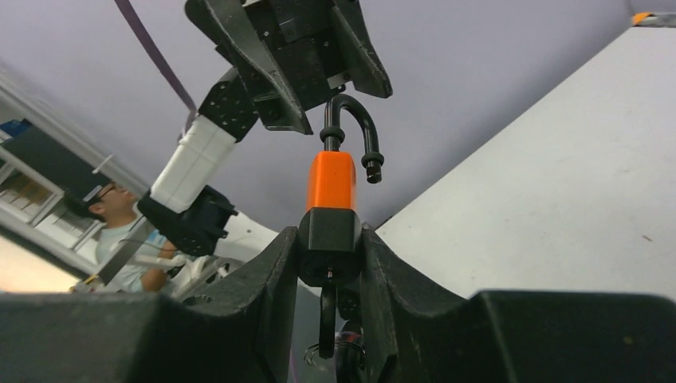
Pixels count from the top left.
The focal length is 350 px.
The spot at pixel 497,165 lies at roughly 71.3 cm from the camera.
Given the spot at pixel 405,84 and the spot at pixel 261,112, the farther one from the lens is the spot at pixel 405,84.
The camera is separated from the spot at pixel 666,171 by 47.3 cm.
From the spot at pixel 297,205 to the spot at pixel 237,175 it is 16.0 cm.
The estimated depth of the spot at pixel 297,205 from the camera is 84.9 cm.
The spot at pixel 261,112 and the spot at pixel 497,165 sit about 59.5 cm from each other.
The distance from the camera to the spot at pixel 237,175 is 79.4 cm.
